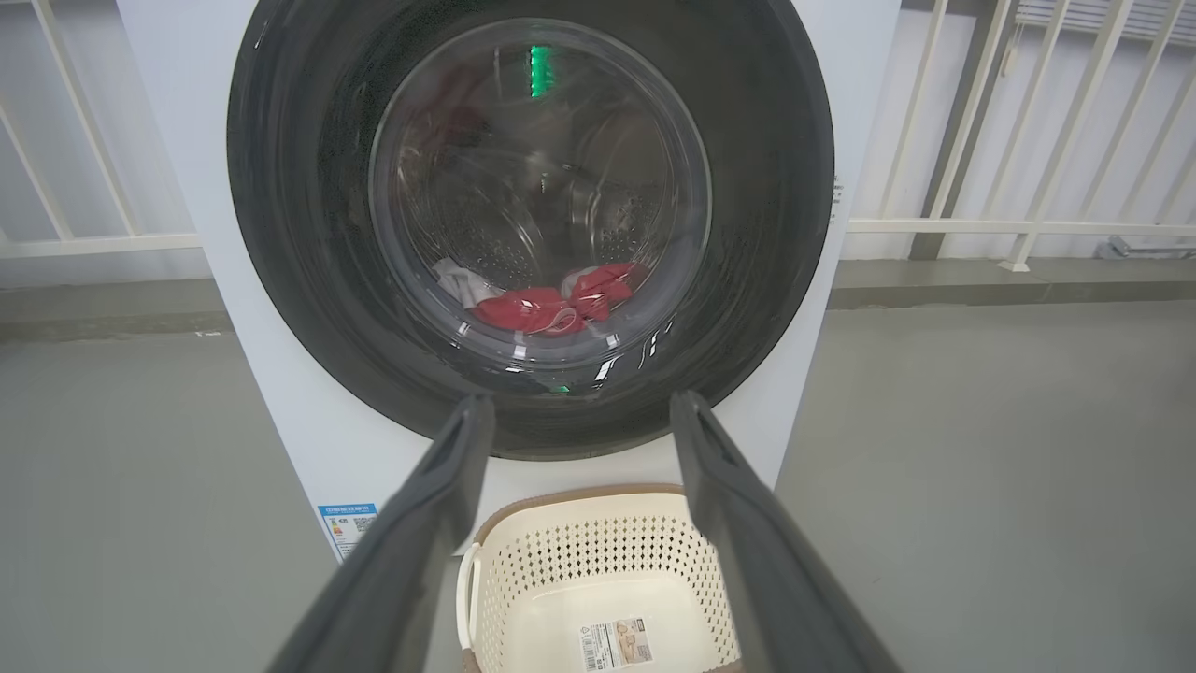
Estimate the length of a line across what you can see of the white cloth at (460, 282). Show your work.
Physical size ≈ 5.9 cm
Opposite edges: (435, 264), (483, 299)
Size in pixels = √((483 − 435)² + (299 − 264)²) = 59 px
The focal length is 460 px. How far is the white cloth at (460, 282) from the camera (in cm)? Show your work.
Depth = focal length × physical size / size in pixels = 460 × 5.9 / 59 = 46.0 cm
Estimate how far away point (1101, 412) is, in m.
1.009
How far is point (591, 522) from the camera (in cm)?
58.4
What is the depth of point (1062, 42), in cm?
120.0
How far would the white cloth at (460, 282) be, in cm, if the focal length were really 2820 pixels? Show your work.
Depth = focal length × physical size / size in pixels = 2820 × 5.9 / 59 = 282.0 cm
